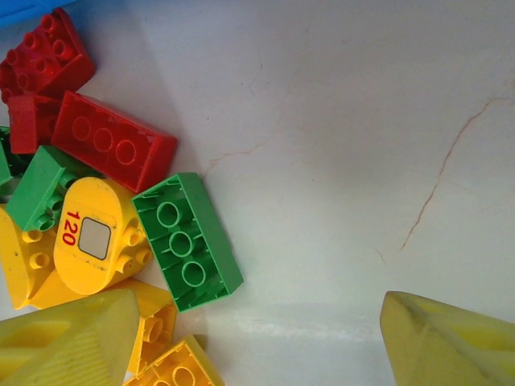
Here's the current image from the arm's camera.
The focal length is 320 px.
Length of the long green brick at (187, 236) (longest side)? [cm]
6.3
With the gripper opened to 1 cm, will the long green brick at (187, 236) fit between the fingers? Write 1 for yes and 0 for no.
0
